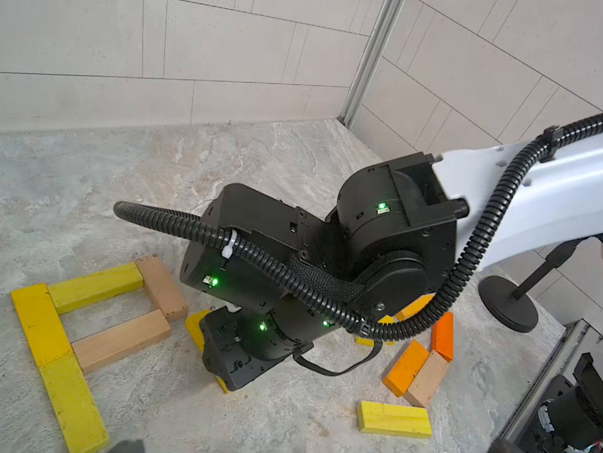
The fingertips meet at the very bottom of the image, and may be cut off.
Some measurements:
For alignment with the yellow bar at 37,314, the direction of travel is left.
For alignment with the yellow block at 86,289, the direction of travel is left.
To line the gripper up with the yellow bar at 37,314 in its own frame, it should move 0.267 metres left and 0.119 metres down.
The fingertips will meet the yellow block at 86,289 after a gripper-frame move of 0.242 metres left, 0.119 metres down and 0.256 metres forward.
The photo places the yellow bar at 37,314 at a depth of 0.342 metres.
